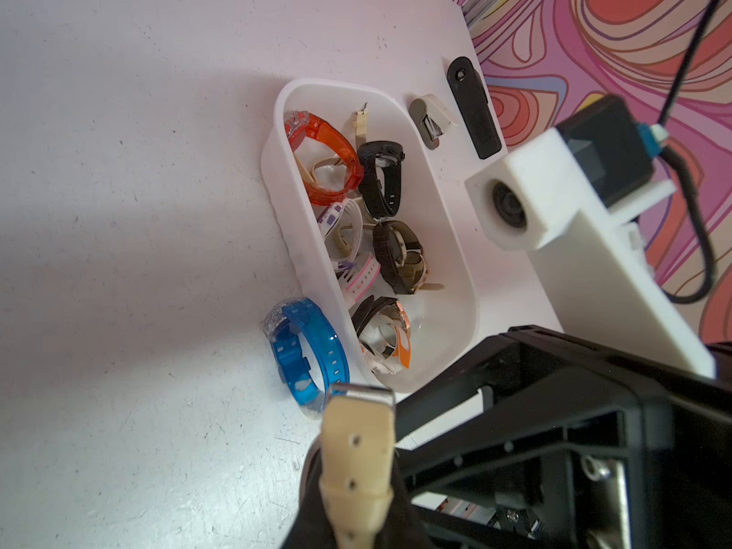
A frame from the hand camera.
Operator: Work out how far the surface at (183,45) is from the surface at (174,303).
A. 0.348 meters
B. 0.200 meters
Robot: B.
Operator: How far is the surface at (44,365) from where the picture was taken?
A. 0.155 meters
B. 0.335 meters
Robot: A.
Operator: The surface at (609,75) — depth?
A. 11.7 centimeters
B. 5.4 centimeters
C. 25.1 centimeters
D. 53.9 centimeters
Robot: D.
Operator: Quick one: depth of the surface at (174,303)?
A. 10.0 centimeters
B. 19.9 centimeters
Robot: B.
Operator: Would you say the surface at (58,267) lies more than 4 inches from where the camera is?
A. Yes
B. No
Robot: A.
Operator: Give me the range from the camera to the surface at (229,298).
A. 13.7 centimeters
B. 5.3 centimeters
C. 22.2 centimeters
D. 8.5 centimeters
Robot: C.
